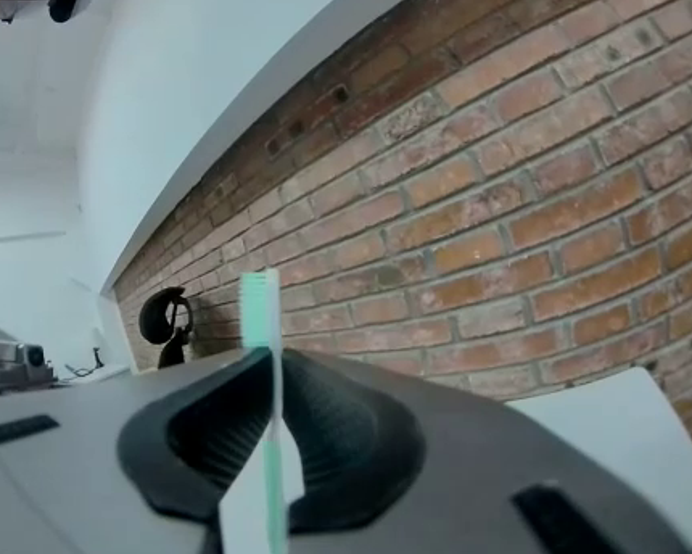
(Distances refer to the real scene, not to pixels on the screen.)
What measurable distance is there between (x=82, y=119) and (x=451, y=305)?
2684 mm

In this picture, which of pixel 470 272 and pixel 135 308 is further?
pixel 135 308

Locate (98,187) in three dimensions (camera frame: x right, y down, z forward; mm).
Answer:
(-1389, -465, 883)

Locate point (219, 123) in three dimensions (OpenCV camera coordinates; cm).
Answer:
(-24.0, -30.0, 37.4)

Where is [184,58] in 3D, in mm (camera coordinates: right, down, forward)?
(-359, -507, 347)

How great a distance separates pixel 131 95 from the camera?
19.65 inches

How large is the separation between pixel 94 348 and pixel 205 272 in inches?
74.27

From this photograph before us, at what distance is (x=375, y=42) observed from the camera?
315mm

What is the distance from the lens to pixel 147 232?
742 mm

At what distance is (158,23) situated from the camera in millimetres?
352

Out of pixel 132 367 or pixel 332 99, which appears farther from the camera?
pixel 132 367

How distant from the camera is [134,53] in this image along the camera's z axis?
0.44 m

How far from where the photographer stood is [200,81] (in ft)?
1.13

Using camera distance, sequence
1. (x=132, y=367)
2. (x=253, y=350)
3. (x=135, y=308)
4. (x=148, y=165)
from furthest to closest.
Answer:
(x=132, y=367) → (x=135, y=308) → (x=148, y=165) → (x=253, y=350)

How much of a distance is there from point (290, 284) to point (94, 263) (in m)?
2.00

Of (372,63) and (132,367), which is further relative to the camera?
(132,367)

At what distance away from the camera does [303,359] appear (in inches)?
4.10

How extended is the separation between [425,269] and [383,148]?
0.21 metres

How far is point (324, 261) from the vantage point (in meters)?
0.49

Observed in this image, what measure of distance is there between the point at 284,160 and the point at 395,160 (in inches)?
9.48

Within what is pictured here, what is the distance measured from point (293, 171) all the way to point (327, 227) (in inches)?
5.58

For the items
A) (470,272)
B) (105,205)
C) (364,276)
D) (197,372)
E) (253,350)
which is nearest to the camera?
(197,372)

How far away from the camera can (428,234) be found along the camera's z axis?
387mm
